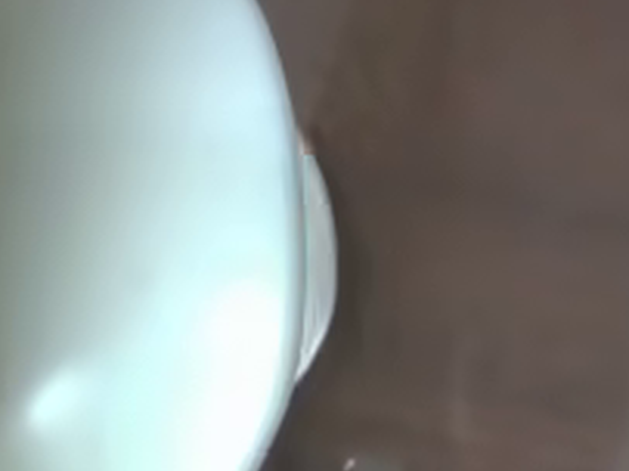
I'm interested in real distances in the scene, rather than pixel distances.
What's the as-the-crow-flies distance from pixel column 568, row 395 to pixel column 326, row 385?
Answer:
4.3 centimeters.
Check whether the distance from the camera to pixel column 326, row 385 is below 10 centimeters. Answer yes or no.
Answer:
No.
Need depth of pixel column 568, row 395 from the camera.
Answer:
19.5 centimeters.
